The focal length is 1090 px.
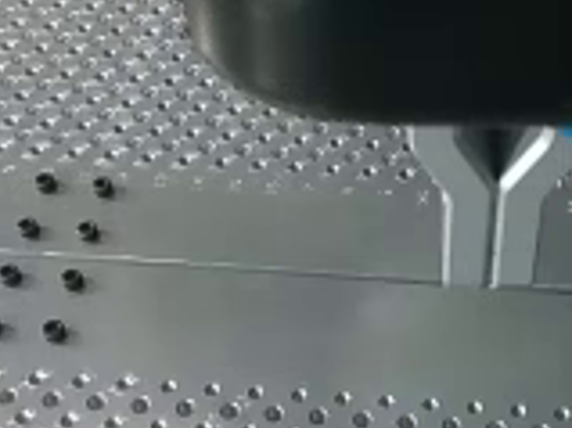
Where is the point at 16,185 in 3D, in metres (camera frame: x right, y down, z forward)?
(-0.140, -0.015, 0.595)

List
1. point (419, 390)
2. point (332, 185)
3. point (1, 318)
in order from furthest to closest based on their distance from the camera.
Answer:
point (332, 185) > point (1, 318) > point (419, 390)

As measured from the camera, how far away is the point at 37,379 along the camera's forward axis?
20.43 inches

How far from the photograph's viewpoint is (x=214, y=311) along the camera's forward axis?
1.751ft

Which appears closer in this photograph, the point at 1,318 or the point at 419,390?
the point at 419,390

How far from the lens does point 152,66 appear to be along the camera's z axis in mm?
649

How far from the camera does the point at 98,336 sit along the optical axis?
1.736 ft

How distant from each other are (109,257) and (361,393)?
0.489ft

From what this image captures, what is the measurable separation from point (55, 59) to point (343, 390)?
0.923 feet

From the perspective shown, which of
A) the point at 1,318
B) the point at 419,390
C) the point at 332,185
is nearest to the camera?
the point at 419,390

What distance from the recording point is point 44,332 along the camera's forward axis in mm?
528

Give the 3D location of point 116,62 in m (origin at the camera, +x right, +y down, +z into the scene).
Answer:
(-0.098, -0.088, 0.652)

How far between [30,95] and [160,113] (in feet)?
0.247

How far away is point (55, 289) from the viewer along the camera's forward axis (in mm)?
549

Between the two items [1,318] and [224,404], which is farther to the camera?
[1,318]

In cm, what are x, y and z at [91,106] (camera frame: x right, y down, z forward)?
(-10.8, -6.1, 63.0)

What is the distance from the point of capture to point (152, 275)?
0.550m

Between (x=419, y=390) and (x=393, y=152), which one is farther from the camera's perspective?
(x=393, y=152)

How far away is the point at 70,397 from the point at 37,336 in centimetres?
3.9

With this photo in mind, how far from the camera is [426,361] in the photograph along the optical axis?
0.507 metres

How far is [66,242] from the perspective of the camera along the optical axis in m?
0.567

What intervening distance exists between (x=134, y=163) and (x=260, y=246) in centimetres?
9.1
